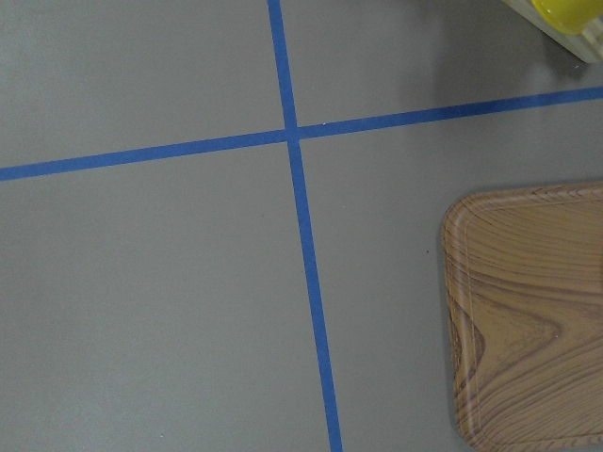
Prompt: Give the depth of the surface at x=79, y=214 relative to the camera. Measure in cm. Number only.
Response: 35.3

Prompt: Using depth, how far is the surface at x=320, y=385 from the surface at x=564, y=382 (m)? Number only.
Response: 0.199

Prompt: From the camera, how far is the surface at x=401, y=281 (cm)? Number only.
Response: 36.3

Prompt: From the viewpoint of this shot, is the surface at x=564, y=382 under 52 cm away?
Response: Yes

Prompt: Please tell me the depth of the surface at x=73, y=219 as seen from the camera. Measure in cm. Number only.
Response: 35.3

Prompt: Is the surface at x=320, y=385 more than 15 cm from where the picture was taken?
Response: Yes

